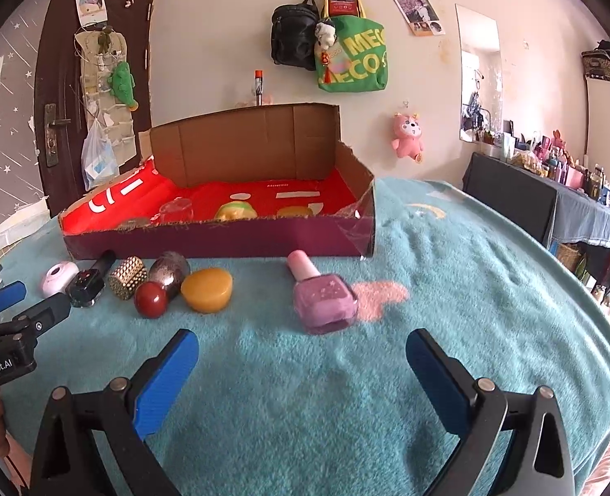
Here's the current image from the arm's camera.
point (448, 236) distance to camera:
10.0 inches.
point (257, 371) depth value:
4.7 inches.
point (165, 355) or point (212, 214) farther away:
Point (212, 214).
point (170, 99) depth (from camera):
43.5 inches.
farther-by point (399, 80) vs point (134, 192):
25.6 inches.
